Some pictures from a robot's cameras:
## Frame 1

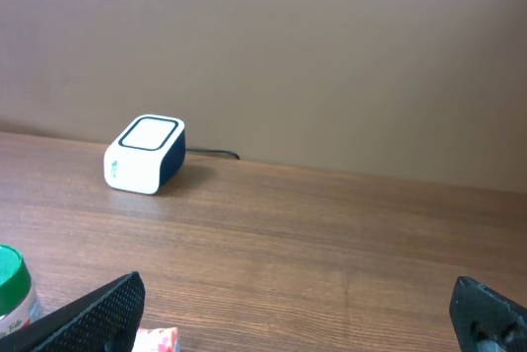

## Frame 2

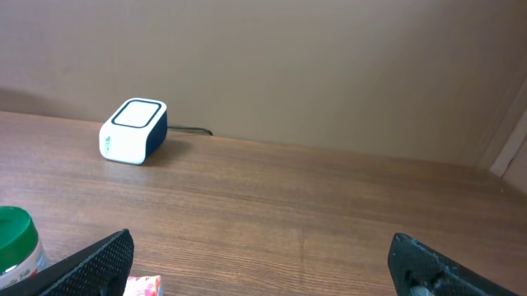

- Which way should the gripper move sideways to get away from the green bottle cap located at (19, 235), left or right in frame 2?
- right
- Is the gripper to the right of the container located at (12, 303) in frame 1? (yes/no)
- yes
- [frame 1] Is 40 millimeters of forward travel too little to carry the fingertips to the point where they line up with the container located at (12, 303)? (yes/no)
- yes
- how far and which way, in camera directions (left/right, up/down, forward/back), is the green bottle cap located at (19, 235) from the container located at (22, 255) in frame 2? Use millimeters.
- 1 millimeter left, 17 millimeters up and 2 millimeters back
